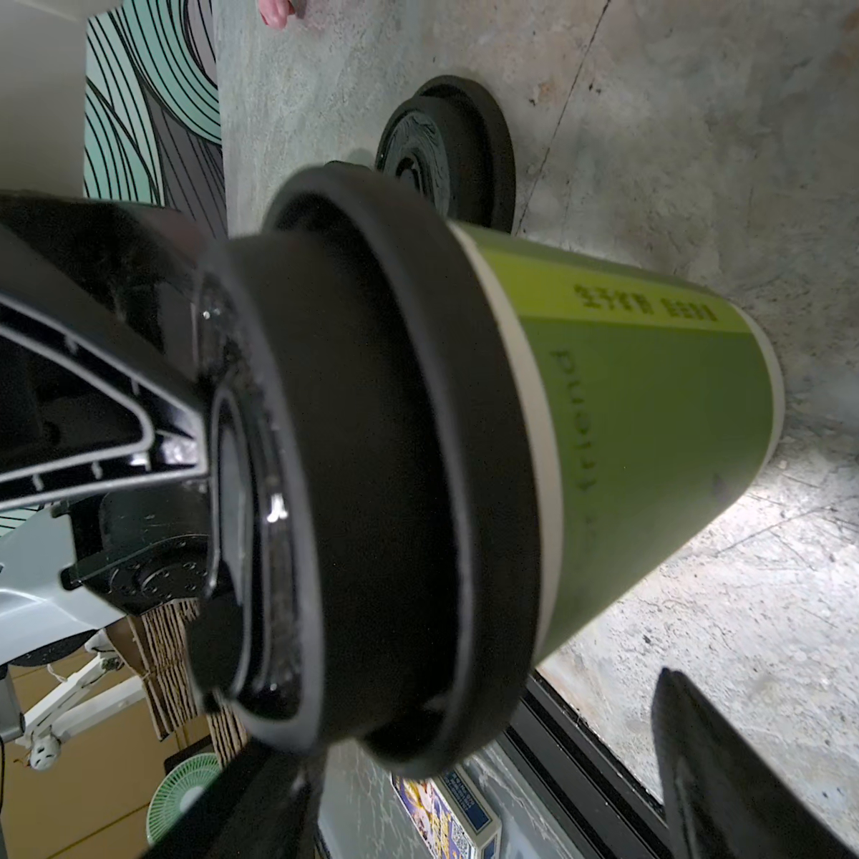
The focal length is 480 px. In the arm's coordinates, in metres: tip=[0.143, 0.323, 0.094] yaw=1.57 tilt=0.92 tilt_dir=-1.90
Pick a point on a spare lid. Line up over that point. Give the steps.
Spare lid: pixel (447, 149)
Where the gripper would land: (709, 558)
Gap right in the picture: about -0.100 m
Gap up in the picture: about 0.127 m
Picture right, in the arm's axes = (cos(yaw), sin(yaw)) = (cos(1.57), sin(1.57)) = (0.001, 1.000)
Picture up, in the arm's axes = (-sin(yaw), cos(yaw)) = (-1.000, 0.001)
Move = gap right * picture right + gap up * picture up = -0.100 * (0.001, 1.000) + 0.127 * (-1.000, 0.001) = (-0.127, -0.100) m
Goal = tip + move = (0.143, 0.323) + (-0.127, -0.100) = (0.016, 0.223) m
Distance to move = sqrt((-0.127)^2 + (-0.100)^2) = 0.162 m
Already lined up (within 0.02 m)? 0.162 >= 0.02, so no
